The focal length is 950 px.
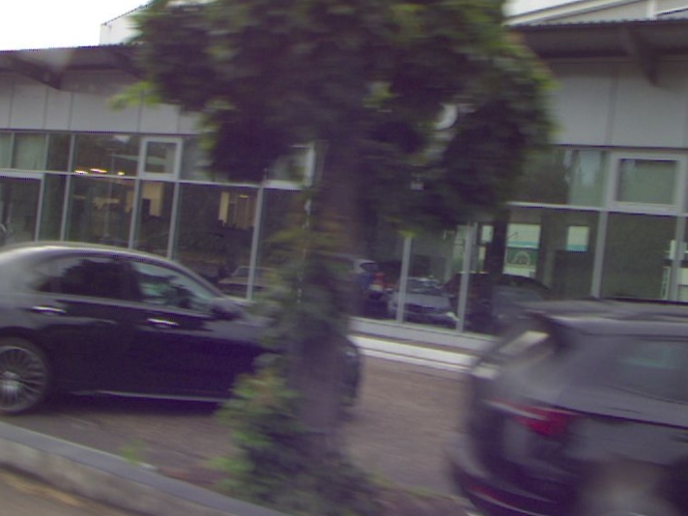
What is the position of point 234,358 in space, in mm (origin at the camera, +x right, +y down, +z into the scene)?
(-1048, 932, 9056)

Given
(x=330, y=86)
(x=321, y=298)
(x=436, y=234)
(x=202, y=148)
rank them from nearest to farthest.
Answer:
(x=330, y=86) → (x=321, y=298) → (x=436, y=234) → (x=202, y=148)

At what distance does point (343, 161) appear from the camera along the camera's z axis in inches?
252

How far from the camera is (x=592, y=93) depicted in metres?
15.5

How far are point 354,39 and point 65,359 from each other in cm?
428

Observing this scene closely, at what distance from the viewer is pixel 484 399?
17.7 ft

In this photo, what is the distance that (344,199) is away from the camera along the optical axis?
252 inches

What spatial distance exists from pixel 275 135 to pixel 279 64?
1.23 m

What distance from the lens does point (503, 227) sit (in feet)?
21.6

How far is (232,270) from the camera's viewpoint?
3191cm

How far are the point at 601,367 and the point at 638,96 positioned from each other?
10988 millimetres

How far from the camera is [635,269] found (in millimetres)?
22014

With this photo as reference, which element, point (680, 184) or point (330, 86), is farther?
point (680, 184)

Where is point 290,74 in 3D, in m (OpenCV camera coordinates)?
(-0.32, -1.02, 5.53)

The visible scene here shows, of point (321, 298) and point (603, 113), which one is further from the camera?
point (603, 113)

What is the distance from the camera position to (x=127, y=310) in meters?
8.43

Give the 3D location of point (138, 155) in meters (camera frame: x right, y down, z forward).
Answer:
(-5.65, -2.71, 25.91)

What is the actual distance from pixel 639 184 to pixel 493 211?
9.56m

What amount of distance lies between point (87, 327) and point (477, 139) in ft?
12.8

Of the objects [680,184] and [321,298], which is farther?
[680,184]

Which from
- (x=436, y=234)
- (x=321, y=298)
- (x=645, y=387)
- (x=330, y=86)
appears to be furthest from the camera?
(x=436, y=234)

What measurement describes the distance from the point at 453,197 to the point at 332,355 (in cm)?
129

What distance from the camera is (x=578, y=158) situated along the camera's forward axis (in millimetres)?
15980
